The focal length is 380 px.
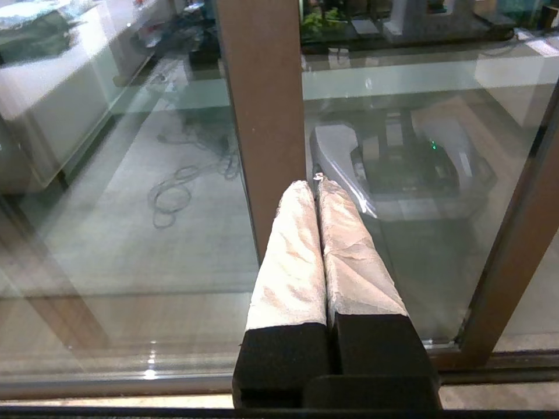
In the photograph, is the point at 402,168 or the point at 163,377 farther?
the point at 163,377

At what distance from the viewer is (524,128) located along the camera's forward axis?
50.9cm

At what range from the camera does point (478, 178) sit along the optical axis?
1.877 feet

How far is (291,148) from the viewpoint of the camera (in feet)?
1.467

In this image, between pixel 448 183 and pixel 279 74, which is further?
pixel 448 183

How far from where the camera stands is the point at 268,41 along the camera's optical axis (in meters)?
0.365

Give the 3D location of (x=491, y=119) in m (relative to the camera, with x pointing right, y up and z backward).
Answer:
(0.282, 0.120, -0.501)

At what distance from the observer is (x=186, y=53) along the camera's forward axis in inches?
16.33

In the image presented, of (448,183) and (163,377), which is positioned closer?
(448,183)

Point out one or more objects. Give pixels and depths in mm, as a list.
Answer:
- door track [547, 361]: 985 mm

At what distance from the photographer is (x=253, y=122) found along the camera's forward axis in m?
0.421

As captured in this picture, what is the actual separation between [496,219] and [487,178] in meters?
0.097

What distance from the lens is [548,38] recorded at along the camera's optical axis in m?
0.424

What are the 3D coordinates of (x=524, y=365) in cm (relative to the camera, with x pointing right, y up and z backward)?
(64.7, -41.1, -98.1)

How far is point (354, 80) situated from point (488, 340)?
749 millimetres

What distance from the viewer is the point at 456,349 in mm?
911

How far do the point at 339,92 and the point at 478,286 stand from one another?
0.528 meters

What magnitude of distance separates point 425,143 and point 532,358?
32.49 inches
